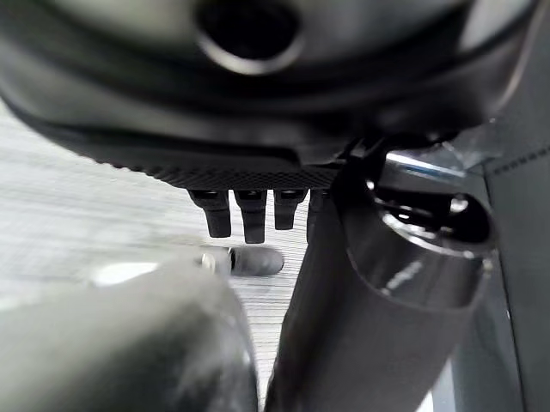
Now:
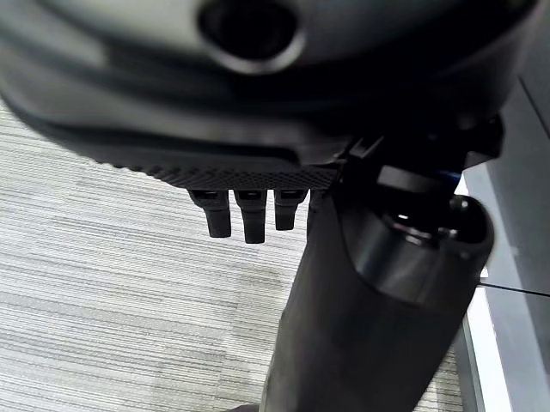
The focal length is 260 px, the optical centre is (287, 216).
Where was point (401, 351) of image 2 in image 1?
on the gripper
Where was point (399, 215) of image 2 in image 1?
on the gripper
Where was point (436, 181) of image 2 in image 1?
on the gripper
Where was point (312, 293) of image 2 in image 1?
on the gripper
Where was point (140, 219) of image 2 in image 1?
hidden
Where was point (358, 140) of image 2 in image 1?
on the gripper
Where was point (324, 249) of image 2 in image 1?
on the gripper
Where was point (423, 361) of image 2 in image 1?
on the gripper
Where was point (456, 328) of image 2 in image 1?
on the gripper
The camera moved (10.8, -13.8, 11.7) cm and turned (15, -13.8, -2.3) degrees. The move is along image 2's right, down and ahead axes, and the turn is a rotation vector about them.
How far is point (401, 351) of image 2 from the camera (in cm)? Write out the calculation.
Match in image 1: it moves with the camera, so can't triangulate
Depth: about 6.9 cm
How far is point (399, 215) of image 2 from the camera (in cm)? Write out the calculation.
Match in image 1: it moves with the camera, so can't triangulate
Depth: about 6.4 cm
